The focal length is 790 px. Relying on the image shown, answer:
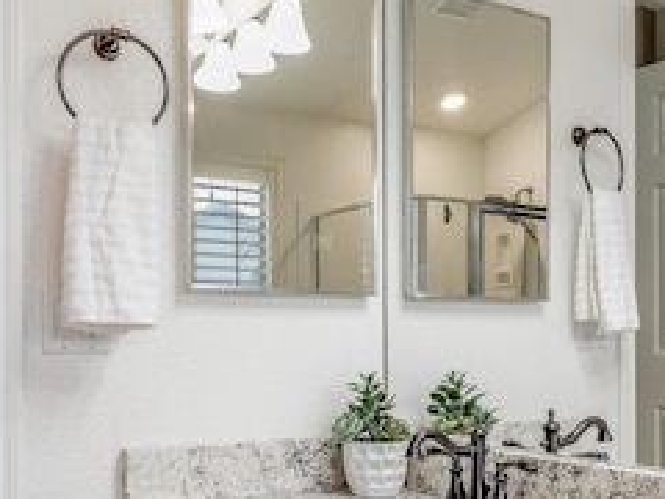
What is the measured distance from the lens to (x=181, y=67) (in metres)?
1.60

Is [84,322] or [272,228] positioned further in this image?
[272,228]

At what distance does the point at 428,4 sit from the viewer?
72.0 inches

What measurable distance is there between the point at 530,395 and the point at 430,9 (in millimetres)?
881

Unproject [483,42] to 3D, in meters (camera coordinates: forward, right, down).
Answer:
(1.73, 0.32, -0.43)

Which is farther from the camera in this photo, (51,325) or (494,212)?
(494,212)

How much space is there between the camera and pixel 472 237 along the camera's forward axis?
1.74 meters

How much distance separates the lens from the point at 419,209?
1807mm

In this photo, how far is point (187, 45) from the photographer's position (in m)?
1.61

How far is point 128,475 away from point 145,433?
8cm

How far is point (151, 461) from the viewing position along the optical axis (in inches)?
57.5

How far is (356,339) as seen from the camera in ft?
5.73

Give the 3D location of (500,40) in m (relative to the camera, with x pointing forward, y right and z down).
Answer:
(1.70, 0.35, -0.43)

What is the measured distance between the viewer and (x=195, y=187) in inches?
62.4

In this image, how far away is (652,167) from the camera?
4.39ft

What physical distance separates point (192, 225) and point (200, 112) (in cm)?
23

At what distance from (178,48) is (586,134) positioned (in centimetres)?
80

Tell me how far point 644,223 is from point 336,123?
71cm

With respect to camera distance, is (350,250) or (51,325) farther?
(350,250)

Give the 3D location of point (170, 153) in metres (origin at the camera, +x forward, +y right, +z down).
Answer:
(1.58, -0.32, -0.18)

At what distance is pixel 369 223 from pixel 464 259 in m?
0.22
